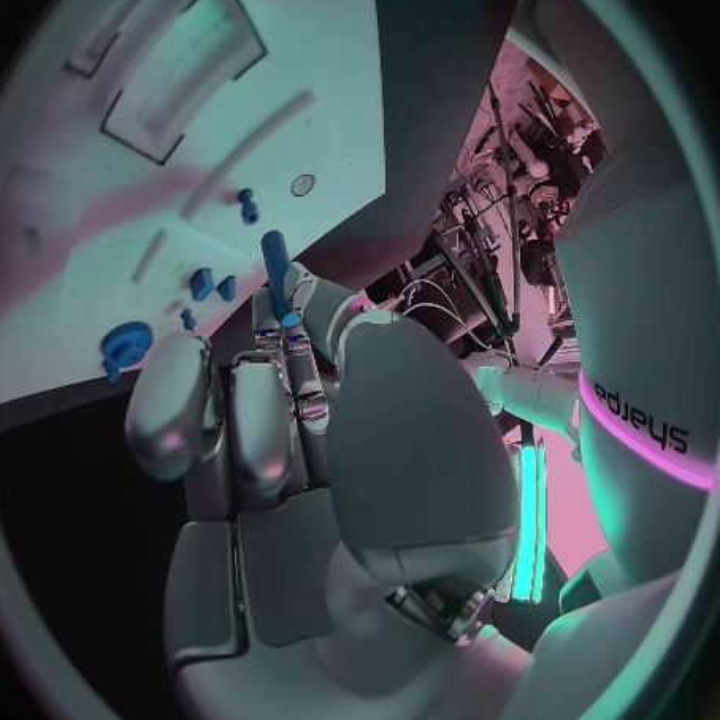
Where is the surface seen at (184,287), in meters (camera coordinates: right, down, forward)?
(-0.173, -0.058, 0.163)

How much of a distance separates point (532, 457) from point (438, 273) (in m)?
1.288

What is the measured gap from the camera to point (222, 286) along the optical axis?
201 millimetres

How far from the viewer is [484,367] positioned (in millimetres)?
452

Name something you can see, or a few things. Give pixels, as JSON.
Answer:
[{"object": "blue cylindrical peg", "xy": [275, 275]}]

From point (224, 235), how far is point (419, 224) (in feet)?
1.340

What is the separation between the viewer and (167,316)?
0.578ft

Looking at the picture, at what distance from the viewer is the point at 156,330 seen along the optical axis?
181 mm

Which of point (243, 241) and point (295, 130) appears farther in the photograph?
point (243, 241)

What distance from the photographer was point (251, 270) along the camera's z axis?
8.86 inches

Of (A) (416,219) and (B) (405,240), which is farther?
(B) (405,240)

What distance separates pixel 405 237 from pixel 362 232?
17.6cm

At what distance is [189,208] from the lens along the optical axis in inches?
4.22

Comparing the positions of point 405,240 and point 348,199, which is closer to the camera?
point 348,199

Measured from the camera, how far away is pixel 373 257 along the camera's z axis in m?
0.469

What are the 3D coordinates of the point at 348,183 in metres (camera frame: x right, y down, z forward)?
(-0.011, -0.150, 0.197)

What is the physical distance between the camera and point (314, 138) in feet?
0.408

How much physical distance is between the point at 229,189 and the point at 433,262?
145.9 cm
